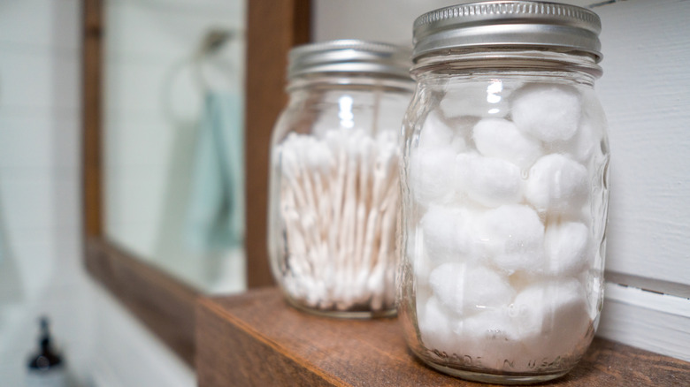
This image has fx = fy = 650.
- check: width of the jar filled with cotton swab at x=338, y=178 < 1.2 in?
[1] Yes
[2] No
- [2]
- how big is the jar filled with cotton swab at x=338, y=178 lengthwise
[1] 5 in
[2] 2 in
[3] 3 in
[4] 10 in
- [1]
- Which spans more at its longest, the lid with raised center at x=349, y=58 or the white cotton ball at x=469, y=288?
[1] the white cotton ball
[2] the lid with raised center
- [2]
